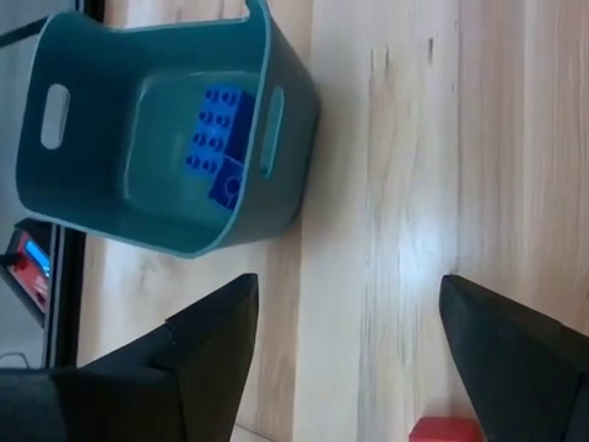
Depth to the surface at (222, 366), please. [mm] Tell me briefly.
Somewhere near 78 millimetres.
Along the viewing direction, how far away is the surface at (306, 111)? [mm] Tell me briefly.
Estimated at 242 millimetres.
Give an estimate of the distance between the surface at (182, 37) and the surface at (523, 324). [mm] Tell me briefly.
It comes to 274 millimetres.
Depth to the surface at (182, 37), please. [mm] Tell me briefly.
That's 273 millimetres.
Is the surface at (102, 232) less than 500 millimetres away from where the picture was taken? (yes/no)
Yes
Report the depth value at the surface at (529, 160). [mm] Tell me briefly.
Close to 200 millimetres.
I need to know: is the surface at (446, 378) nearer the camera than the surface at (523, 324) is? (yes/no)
No
